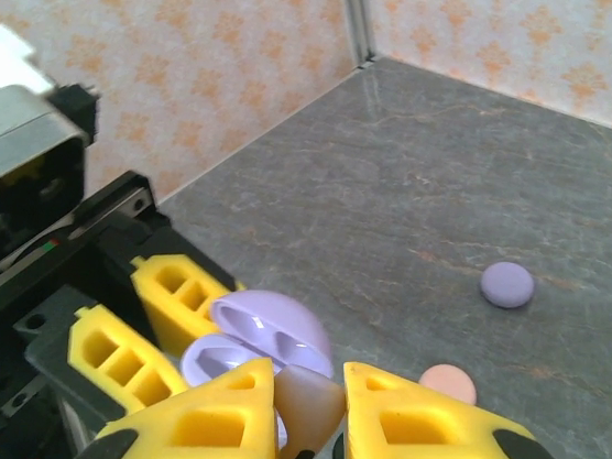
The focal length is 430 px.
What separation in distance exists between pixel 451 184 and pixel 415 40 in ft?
1.167

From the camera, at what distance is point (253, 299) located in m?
0.144

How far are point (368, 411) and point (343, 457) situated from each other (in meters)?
0.332

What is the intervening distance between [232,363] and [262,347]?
12mm

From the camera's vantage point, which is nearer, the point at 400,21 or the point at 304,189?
the point at 304,189

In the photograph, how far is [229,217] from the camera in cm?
62.7

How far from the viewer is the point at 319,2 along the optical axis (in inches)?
30.81

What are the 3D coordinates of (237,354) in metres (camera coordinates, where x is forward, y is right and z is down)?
(0.149, -0.024, 0.043)

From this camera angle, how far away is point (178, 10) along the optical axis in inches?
25.43

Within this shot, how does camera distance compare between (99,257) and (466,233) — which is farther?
(466,233)

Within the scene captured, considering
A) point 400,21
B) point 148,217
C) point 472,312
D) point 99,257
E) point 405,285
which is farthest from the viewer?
point 400,21

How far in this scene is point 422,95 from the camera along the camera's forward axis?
0.708 meters

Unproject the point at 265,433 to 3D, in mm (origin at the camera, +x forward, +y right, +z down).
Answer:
(64, -6, 30)

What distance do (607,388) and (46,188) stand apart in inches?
16.89

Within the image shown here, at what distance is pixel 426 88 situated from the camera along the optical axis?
71.7cm

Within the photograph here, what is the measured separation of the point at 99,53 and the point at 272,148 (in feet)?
0.939

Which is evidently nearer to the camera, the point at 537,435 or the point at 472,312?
the point at 537,435

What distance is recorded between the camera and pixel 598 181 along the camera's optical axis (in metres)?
0.500

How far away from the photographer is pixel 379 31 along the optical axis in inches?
32.72

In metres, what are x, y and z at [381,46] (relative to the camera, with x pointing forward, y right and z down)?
(0.854, 0.152, -0.368)

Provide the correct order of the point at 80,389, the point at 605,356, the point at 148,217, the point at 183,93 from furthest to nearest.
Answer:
the point at 183,93 > the point at 605,356 > the point at 148,217 > the point at 80,389

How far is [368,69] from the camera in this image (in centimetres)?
80.6

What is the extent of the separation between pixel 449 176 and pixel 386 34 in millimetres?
399
